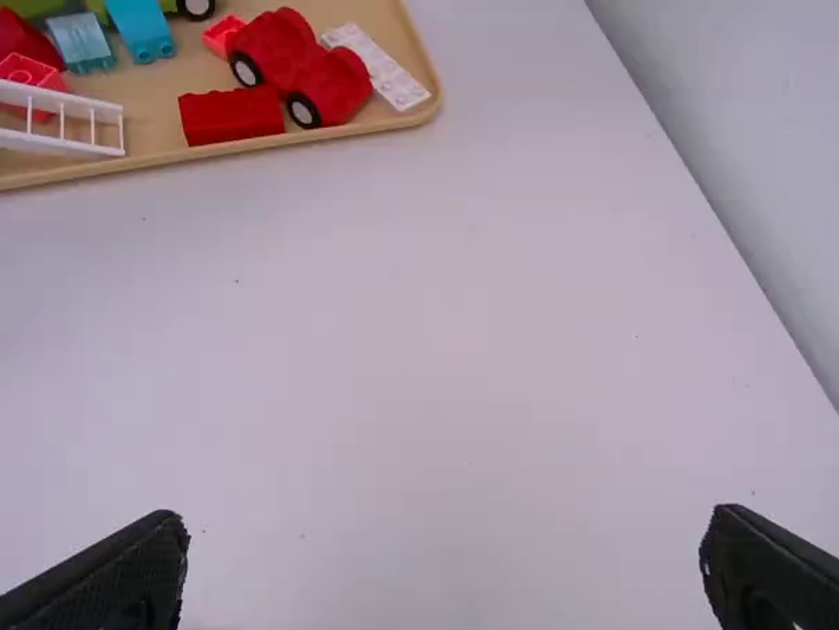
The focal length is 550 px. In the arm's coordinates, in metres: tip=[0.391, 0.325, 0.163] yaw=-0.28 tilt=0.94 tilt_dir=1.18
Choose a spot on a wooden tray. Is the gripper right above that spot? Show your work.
Wooden tray: pixel (146, 89)
Spot straight below the gripper: (391, 593)
Error right in the picture ~ -0.189 m
Error up in the picture ~ 0.321 m
Picture right, in the arm's axes = (cos(yaw), sin(yaw)) = (cos(-0.28), sin(-0.28)) = (0.961, -0.276)
Picture up, in the arm's axes = (-sin(yaw), cos(yaw)) = (0.276, 0.961)
Move = error right * picture right + error up * picture up = -0.189 * (0.961, -0.276) + 0.321 * (0.276, 0.961) = (-0.093, 0.361) m
New position = tip + move = (0.391, 0.325) + (-0.093, 0.361) = (0.298, 0.686) m
Length of the move = sqrt((-0.093)**2 + 0.361**2) = 0.373 m
Lined up (within 0.02 m)? 0.373 >= 0.02, so no
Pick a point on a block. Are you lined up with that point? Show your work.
Block: pixel (78, 33)
Spot straight below the gripper: (391, 593)
Error right in the picture ~ -0.231 m
Error up in the picture ~ 0.343 m
Picture right, in the arm's axes = (cos(yaw), sin(yaw)) = (cos(-0.28), sin(-0.28)) = (0.961, -0.276)
Picture up, in the arm's axes = (-sin(yaw), cos(yaw)) = (0.276, 0.961)
Move = error right * picture right + error up * picture up = -0.231 * (0.961, -0.276) + 0.343 * (0.276, 0.961) = (-0.127, 0.393) m
New position = tip + move = (0.391, 0.325) + (-0.127, 0.393) = (0.264, 0.718) m
Length of the move = sqrt((-0.127)**2 + 0.393**2) = 0.413 m
Lined up (within 0.02 m)? 0.413 >= 0.02, so no
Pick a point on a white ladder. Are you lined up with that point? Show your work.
White ladder: pixel (35, 97)
Spot straight below the gripper: (391, 593)
Error right in the picture ~ -0.232 m
Error up in the picture ~ 0.270 m
Picture right, in the arm's axes = (cos(yaw), sin(yaw)) = (cos(-0.28), sin(-0.28)) = (0.961, -0.276)
Picture up, in the arm's axes = (-sin(yaw), cos(yaw)) = (0.276, 0.961)
Move = error right * picture right + error up * picture up = -0.232 * (0.961, -0.276) + 0.270 * (0.276, 0.961) = (-0.148, 0.324) m
New position = tip + move = (0.391, 0.325) + (-0.148, 0.324) = (0.243, 0.649) m
Length of the move = sqrt((-0.148)**2 + 0.324**2) = 0.356 m
Lined up (within 0.02 m)? 0.356 >= 0.02, so no
